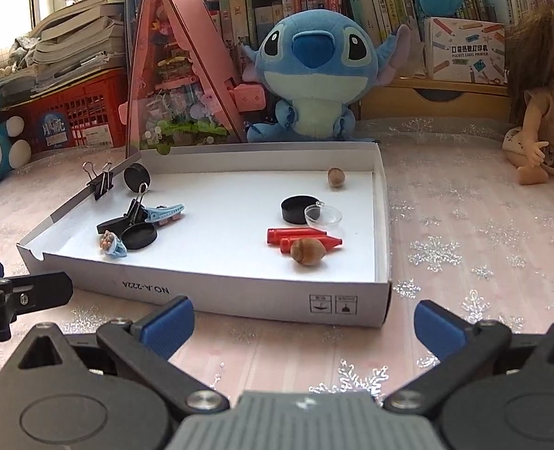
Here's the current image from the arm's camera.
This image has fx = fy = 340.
Q1. Of the acorn @ <307, 252> and the spot at <282, 39>, which lies nearer to the camera?
A1. the acorn @ <307, 252>

Q2. Distance of the spot at <299, 9> from the lens? Roughly is fine. Don't use digits.
A2. eighteen inches

Q3. Estimate depth: the spot at <136, 58>. Roughly is fine. Don't use digits.
A3. fifteen inches

Q4. Estimate the camera's range to the spot at <357, 63>. Roughly is fine. Don't use digits.
A4. fourteen inches

Q5. Depth of the spot at <395, 360> from the viewer? Roughly is fine. Don't use digits.
A5. seven inches

Q6. How far does the camera sit from the spot at <385, 340>? Roughly is fine. Don't use digits.
A6. seven inches

Q7. How far is the spot at <94, 14> from where the picture was taken? Roughly is fine. Don't use digits.
A7. seventeen inches

